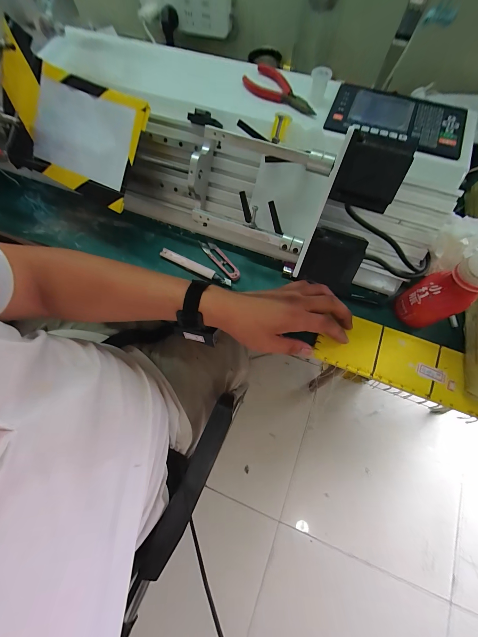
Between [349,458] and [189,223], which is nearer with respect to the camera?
[189,223]

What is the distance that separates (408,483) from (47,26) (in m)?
1.481

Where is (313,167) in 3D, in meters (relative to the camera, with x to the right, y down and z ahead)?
(0.076, -0.152, 0.253)

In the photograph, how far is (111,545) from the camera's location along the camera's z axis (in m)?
0.230

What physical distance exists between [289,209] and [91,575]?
42.2 centimetres

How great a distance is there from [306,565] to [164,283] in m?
1.105

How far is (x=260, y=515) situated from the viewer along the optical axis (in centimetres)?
93.4

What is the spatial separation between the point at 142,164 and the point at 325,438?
107.3cm

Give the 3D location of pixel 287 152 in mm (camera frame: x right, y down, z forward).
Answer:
(48, -165, 249)

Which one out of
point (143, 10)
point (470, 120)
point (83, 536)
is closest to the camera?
point (83, 536)

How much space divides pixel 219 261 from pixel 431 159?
31.3 centimetres

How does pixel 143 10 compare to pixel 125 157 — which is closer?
pixel 125 157

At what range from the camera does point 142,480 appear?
1.002 ft

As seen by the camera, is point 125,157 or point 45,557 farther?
point 125,157

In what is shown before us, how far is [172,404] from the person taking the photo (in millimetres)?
478

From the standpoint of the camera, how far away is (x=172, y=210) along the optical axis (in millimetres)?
419

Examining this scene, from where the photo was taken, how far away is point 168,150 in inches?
14.88

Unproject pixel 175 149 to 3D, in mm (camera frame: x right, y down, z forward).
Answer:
(-94, -250, 371)

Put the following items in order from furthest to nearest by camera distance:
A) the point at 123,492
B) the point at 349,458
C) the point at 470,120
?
the point at 349,458 > the point at 470,120 > the point at 123,492

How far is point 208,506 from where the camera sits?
3.053ft

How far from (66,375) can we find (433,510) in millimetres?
1272

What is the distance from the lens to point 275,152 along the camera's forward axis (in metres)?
0.251

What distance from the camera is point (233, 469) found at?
990mm
